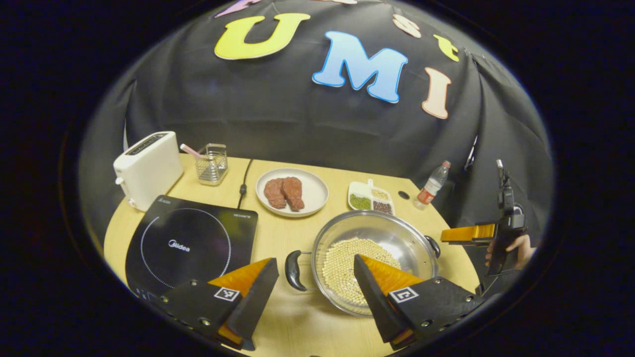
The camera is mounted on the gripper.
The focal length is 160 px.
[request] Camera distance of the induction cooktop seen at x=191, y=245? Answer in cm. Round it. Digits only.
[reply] 19
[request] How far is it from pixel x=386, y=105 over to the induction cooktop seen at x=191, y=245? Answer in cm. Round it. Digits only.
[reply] 78
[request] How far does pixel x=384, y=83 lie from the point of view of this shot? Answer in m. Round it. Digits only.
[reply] 0.48
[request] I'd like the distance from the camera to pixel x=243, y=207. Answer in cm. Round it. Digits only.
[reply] 36
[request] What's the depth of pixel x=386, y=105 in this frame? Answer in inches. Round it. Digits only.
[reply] 21
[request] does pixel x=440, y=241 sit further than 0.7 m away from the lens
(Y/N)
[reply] N
